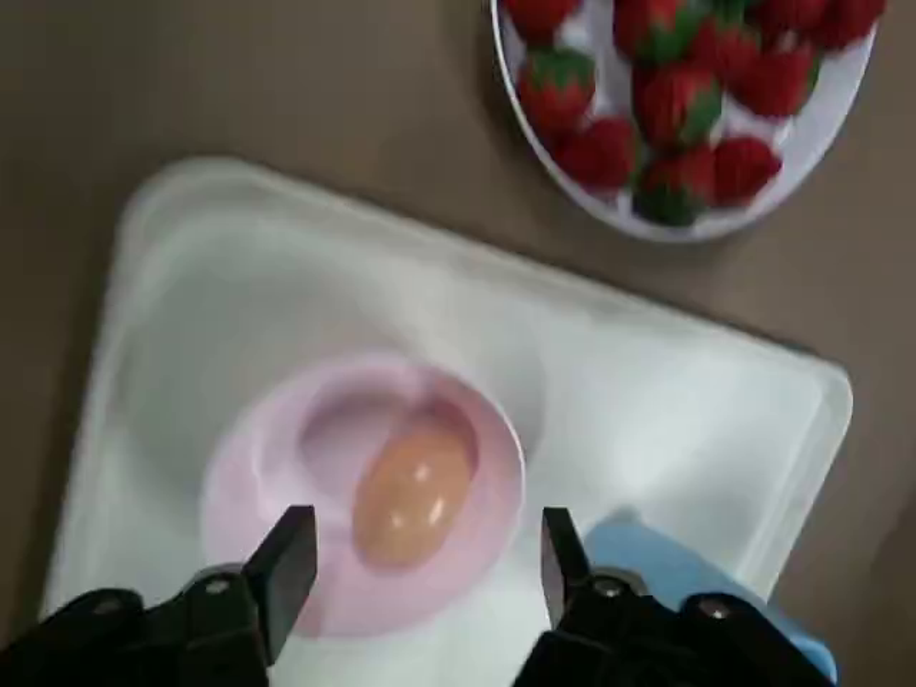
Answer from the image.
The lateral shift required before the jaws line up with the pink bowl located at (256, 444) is 2.6 inches to the left.
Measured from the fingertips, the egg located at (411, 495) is 2.2 inches away.
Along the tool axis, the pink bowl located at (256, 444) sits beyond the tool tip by 1.8 inches.
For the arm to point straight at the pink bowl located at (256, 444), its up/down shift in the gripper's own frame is 0.4 inches up.
